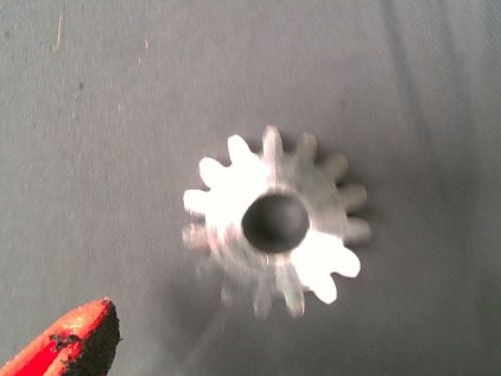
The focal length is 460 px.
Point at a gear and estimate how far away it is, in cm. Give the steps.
Position in the image: (267, 272)
Edge pixels: (228, 146), (331, 301)
Size in the image = sqrt((331 - 228)**2 + (301 - 146)**2) = 186 px
Real size ~ 4.4 cm
Distance from the camera = focal length * real size / size in the image = 460 * 4.4 / 186 = 10.9 cm
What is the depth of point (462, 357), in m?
0.13
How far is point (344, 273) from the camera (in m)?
0.11
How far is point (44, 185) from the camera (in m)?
0.13
